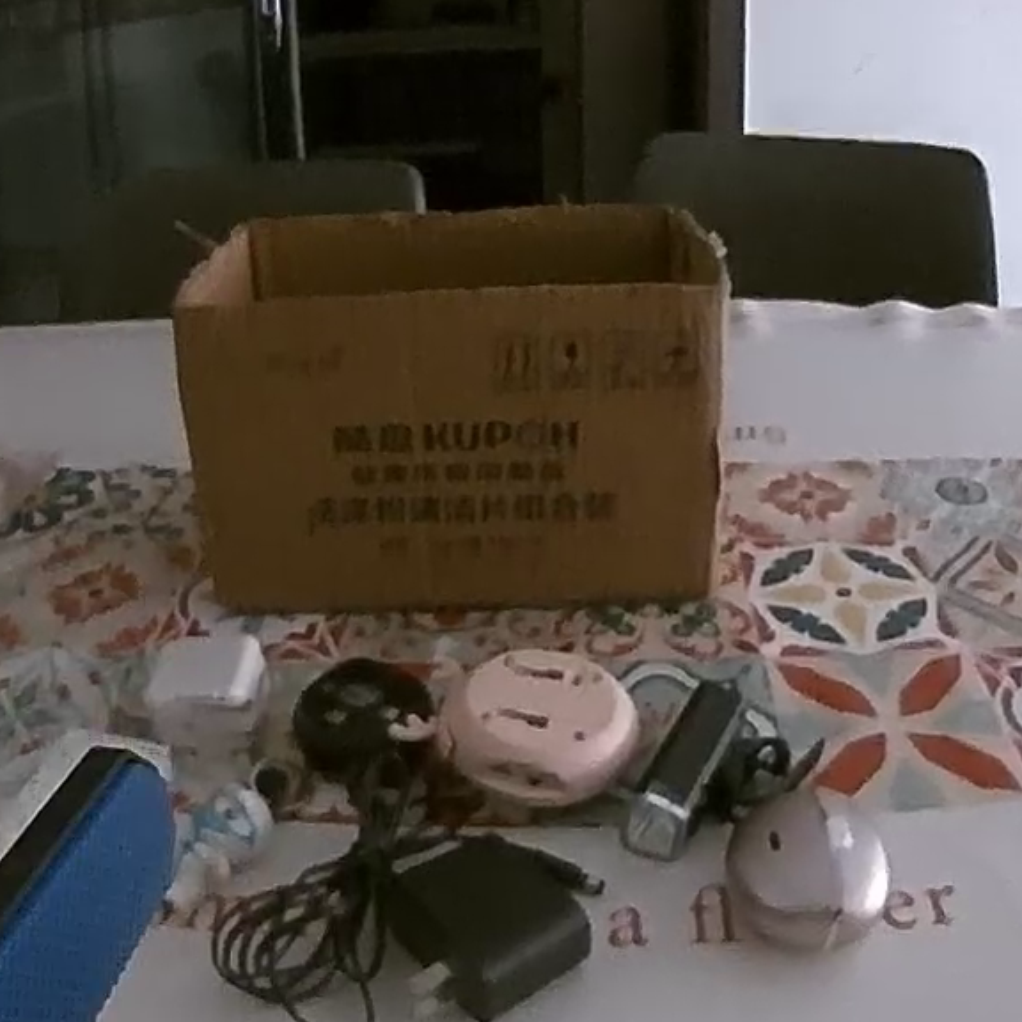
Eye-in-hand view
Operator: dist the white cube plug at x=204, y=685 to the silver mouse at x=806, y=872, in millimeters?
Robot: My estimate is 235 mm.
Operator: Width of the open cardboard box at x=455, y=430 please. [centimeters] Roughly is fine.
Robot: My estimate is 23 cm.
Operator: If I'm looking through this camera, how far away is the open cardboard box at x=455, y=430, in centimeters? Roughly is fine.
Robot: Somewhere near 45 cm.
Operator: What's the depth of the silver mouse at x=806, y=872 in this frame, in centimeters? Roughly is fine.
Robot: 31 cm or so.
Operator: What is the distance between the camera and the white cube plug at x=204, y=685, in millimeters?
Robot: About 395 mm from the camera.
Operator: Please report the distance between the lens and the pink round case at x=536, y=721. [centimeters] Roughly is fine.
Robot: 37 cm.
